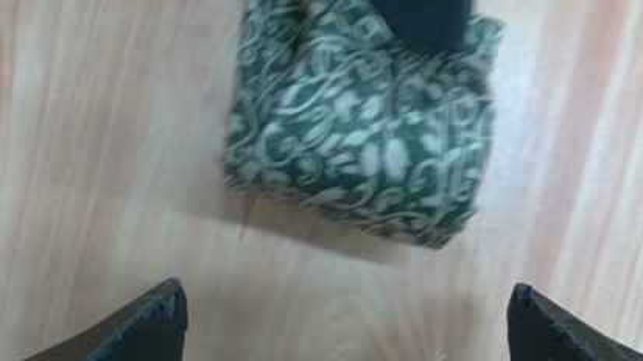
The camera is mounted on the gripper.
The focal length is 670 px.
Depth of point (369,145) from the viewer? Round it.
About 12 centimeters
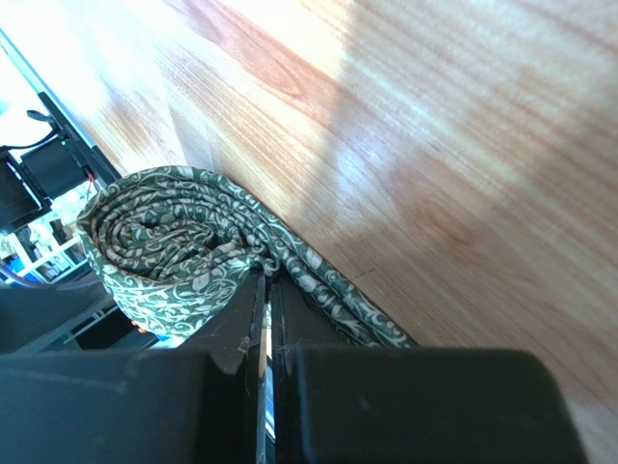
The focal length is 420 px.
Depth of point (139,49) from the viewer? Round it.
About 14 centimeters
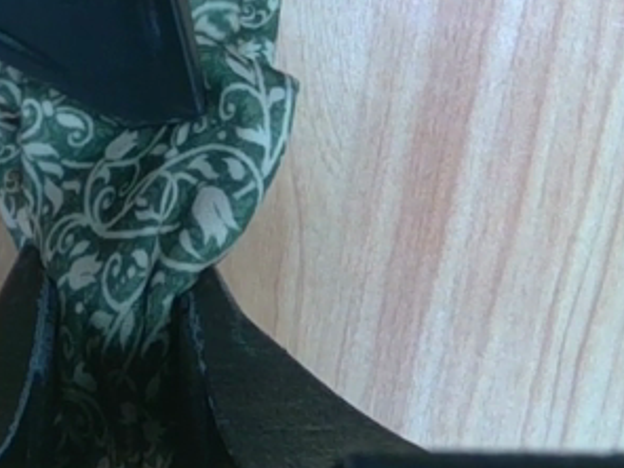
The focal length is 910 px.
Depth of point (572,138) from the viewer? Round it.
About 16 centimeters
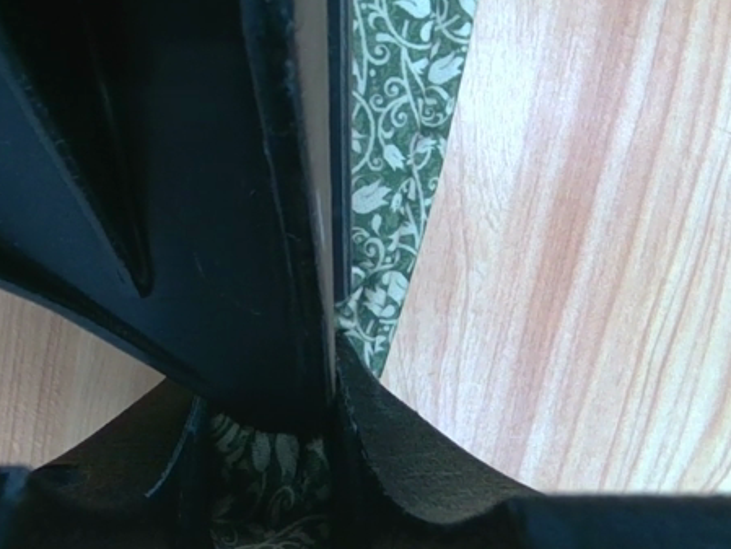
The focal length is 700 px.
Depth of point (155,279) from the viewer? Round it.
About 8 centimeters
